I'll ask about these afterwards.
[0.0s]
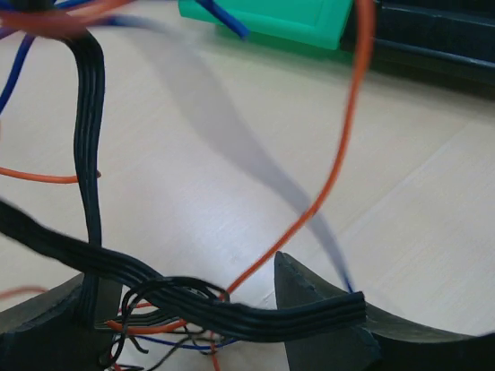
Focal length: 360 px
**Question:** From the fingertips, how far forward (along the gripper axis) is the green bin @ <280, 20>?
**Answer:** ~163mm

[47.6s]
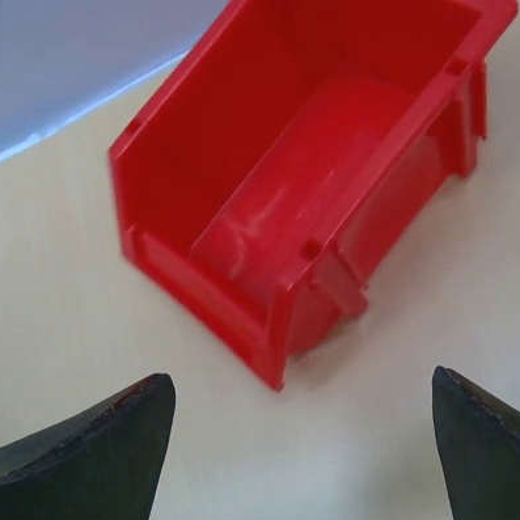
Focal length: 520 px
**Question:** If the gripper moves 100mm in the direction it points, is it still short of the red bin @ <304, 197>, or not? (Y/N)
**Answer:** Y

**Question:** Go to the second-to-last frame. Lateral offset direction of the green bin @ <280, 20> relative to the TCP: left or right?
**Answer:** right

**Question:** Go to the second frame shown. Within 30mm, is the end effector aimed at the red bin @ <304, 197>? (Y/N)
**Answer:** N

